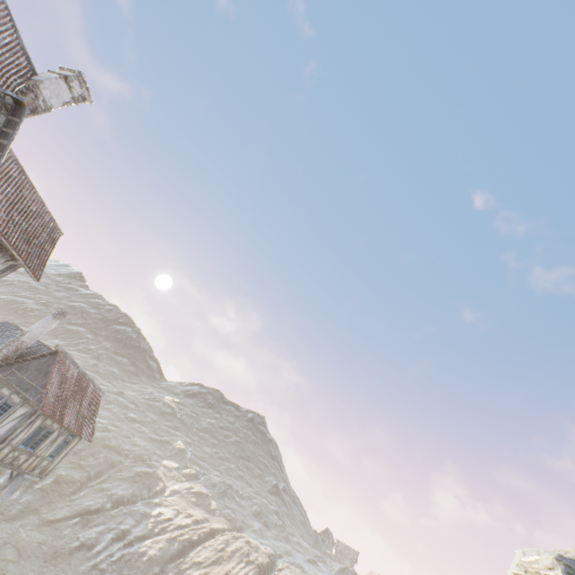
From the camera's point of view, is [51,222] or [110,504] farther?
[110,504]

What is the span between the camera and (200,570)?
3566 cm

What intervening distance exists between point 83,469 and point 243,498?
131ft

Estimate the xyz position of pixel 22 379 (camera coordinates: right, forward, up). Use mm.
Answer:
(-16045, 17375, -5565)

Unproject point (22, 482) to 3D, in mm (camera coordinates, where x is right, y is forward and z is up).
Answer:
(-16651, 18031, -12256)

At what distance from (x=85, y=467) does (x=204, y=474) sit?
3029 cm

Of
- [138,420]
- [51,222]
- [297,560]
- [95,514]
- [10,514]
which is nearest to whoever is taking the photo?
[51,222]

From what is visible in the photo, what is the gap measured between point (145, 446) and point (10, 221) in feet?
205

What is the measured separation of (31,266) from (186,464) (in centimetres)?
6611

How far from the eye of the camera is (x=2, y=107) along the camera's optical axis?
33.6ft

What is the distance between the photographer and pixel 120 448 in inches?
2082

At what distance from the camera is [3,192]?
12.6 metres

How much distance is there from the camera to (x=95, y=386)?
75.9 ft

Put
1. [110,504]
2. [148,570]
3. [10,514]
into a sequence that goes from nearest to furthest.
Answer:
[10,514]
[148,570]
[110,504]

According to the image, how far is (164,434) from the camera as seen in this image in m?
73.4

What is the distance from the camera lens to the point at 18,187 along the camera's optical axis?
44.8ft

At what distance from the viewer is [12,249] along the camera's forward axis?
42.2 feet

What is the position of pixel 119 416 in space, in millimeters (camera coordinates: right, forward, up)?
(-38684, 66375, -29765)

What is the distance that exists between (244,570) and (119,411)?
4633cm

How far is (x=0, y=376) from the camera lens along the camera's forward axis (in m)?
17.2

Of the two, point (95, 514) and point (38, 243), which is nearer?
point (38, 243)

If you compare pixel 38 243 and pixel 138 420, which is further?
pixel 138 420

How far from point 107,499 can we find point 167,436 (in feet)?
118
